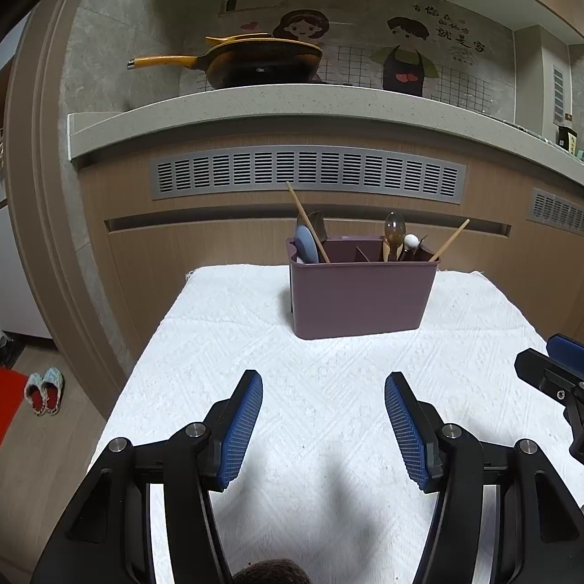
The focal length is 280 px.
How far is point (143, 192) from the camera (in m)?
0.411
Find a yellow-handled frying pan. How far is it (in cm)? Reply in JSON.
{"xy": [277, 68], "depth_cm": 45.6}
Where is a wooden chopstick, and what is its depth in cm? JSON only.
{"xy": [437, 258], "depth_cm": 32.7}
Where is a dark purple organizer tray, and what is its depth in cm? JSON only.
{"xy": [344, 297], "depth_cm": 31.7}
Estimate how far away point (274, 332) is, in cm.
35.3
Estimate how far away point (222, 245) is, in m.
0.487
